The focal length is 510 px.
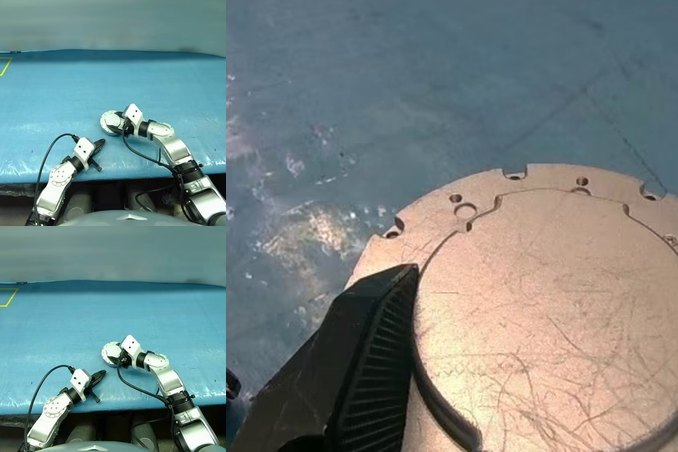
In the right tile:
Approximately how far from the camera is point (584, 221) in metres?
0.109

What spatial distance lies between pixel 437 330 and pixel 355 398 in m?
0.028

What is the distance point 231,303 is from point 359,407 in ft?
0.310

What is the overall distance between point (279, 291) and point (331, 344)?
8.3cm

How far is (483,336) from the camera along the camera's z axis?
0.092 meters

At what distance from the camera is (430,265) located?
0.106m

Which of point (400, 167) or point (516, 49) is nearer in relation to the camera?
point (400, 167)

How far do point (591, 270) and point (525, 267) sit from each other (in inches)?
0.51

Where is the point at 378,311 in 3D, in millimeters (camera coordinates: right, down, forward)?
(-12, 14, 85)

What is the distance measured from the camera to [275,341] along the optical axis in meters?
0.141

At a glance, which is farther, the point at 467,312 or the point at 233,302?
the point at 233,302

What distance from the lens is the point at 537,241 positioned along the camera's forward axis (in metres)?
0.106

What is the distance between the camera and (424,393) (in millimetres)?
90

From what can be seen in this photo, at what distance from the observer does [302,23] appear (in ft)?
0.828

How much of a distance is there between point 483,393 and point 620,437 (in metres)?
0.023

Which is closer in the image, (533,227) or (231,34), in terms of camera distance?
(533,227)

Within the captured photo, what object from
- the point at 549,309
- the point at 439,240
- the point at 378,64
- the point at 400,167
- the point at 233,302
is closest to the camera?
the point at 549,309

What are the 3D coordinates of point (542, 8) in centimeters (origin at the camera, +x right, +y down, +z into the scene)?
(4.6, -11.2, 25.9)

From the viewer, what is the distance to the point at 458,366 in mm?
89

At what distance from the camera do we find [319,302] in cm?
14.9

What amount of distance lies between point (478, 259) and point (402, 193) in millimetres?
78

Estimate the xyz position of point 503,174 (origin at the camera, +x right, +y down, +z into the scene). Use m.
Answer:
(0.013, -0.013, 0.128)

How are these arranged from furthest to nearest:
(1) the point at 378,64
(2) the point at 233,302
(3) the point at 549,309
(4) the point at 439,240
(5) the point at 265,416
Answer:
(1) the point at 378,64 > (2) the point at 233,302 > (4) the point at 439,240 > (3) the point at 549,309 > (5) the point at 265,416
